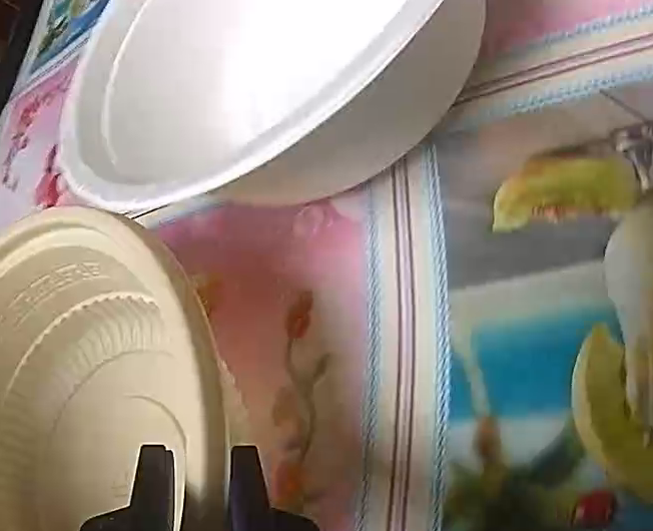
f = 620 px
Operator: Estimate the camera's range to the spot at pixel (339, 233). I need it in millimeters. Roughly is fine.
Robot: 174
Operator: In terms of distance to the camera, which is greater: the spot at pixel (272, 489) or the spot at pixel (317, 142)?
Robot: spot at pixel (272, 489)
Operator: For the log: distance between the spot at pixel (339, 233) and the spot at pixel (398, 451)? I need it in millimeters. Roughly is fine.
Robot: 64
